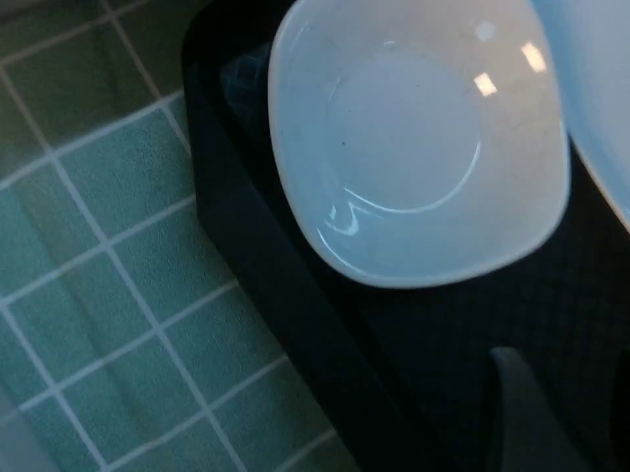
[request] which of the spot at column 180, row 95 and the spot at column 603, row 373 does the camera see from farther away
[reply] The spot at column 180, row 95, by depth.
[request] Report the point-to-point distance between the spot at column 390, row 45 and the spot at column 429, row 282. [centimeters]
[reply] It comes to 10.7 cm.
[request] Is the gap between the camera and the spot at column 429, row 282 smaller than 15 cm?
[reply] Nope.
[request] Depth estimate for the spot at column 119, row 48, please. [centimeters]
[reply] It's about 24.7 cm away.
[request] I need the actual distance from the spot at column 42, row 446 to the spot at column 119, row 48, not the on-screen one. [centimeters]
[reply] Straight line: 16.4 cm.
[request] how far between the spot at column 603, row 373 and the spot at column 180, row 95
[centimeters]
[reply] Looks like 20.1 cm.
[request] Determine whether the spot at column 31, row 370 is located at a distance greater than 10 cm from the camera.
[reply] Yep.
